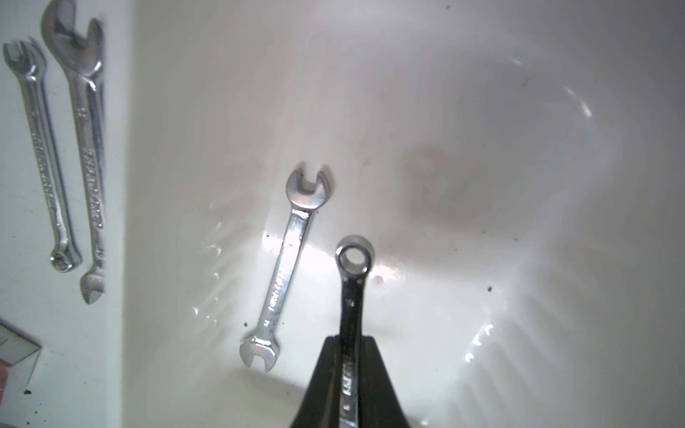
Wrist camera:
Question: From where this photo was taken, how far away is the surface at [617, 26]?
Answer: 8.7 cm from the camera.

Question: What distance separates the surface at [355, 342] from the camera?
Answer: Looks like 8.6 cm.

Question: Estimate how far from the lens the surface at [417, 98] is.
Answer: About 9.8 cm.

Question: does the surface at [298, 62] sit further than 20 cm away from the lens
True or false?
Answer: false

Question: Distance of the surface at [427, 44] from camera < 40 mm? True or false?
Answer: false

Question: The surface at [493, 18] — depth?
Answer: 8.8 cm or so.

